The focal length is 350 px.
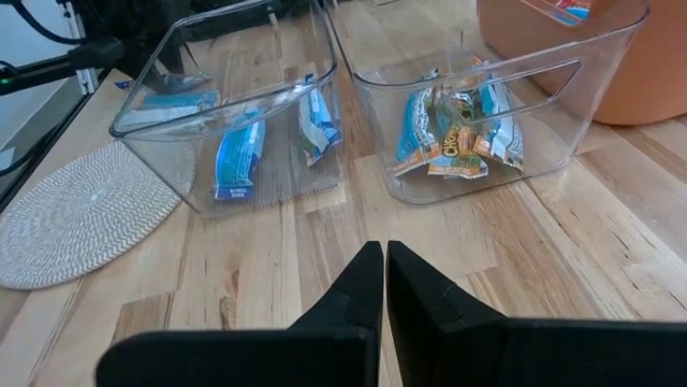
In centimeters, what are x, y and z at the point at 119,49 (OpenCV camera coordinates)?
(-26.5, -17.1, 40.8)

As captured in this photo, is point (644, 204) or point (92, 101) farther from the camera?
point (92, 101)

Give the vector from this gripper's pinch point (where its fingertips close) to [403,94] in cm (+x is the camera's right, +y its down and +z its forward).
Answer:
(2.1, -7.2, 7.7)

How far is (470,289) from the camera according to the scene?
0.206 meters

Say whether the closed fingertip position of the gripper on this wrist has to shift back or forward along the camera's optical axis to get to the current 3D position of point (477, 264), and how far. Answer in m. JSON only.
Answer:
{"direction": "forward", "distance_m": 0.108}

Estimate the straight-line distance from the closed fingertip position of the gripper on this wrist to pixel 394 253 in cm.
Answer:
1.6

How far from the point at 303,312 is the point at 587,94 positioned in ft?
0.724

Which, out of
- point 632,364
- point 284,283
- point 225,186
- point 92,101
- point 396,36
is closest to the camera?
point 632,364

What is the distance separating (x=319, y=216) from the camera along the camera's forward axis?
0.273m

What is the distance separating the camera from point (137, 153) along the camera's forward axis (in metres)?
0.223

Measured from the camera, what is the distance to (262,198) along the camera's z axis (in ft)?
0.950

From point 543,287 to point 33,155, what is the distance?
0.587m

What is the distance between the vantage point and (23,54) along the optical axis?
73.9cm

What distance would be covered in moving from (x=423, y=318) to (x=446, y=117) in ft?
0.553

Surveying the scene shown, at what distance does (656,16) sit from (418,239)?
20.0 centimetres

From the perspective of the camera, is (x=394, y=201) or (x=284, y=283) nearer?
(x=284, y=283)

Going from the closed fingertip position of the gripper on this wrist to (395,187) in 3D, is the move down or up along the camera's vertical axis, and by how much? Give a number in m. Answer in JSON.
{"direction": "up", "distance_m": 0.024}

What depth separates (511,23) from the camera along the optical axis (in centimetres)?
34.0

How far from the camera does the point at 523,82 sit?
0.203m

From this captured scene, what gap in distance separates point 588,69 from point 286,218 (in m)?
0.222

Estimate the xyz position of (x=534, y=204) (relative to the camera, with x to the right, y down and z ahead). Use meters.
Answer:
(0.131, 0.007, 0.240)

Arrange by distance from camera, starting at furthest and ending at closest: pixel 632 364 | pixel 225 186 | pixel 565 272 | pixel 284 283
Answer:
pixel 225 186 → pixel 284 283 → pixel 565 272 → pixel 632 364

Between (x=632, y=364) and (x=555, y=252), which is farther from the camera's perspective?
(x=555, y=252)

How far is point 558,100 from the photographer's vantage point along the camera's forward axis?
0.697 feet

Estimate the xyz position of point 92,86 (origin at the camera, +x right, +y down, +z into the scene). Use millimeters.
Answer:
(-419, -181, 576)

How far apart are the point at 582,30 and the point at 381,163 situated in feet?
0.567

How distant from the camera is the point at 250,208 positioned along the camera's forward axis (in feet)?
0.965
